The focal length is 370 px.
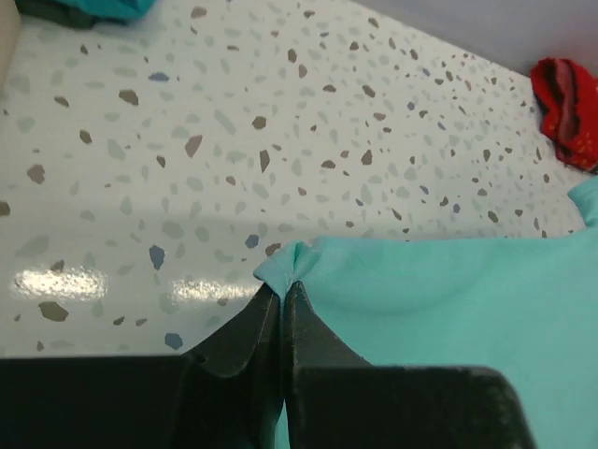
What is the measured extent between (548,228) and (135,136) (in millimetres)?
597

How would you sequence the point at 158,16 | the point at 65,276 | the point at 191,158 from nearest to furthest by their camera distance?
the point at 65,276 → the point at 191,158 → the point at 158,16

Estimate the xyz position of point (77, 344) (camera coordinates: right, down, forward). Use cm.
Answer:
(-17.4, 8.9, 27.5)

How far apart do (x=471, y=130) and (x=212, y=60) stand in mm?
394

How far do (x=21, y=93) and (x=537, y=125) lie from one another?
0.741 meters

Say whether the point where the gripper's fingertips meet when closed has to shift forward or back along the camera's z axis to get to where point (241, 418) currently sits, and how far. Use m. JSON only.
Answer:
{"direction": "back", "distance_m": 0.095}

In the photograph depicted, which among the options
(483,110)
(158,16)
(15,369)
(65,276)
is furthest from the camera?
(483,110)

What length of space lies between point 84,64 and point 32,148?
0.319 ft

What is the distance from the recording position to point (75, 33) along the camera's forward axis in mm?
341

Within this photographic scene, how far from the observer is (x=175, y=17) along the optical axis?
0.392m

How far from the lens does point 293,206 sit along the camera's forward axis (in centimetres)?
38.9

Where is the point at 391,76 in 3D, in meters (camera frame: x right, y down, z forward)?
(0.123, -0.215, 0.515)

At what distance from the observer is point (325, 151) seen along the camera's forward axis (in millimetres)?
427

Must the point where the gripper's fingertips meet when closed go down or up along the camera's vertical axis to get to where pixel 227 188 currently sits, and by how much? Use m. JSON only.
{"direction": "up", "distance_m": 0.063}

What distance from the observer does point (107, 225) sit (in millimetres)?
308

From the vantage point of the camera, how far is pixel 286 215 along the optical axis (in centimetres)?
38.2

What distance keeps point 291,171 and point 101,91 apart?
197 millimetres

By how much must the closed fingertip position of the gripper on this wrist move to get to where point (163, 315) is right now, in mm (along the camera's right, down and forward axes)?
(-112, 50, 158)

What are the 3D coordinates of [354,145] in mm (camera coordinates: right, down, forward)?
(61, -101, 448)

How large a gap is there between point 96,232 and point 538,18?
28.42 inches

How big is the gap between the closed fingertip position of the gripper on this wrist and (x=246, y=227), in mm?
218

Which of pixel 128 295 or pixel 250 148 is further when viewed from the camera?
pixel 250 148

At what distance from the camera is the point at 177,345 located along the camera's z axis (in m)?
0.304

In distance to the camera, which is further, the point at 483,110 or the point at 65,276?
the point at 483,110

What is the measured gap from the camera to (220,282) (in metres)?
0.334

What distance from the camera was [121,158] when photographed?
0.328 m
